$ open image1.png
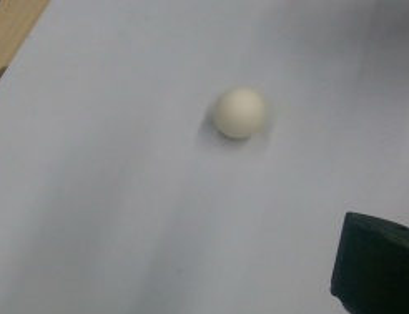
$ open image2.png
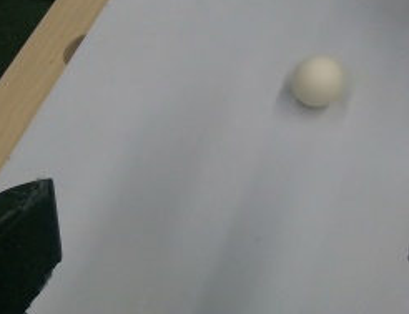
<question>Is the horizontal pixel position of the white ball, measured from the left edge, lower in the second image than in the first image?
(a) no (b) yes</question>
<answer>(a) no</answer>
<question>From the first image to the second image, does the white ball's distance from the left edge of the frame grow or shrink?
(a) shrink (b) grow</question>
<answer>(b) grow</answer>
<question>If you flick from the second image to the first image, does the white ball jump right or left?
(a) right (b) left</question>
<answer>(b) left</answer>
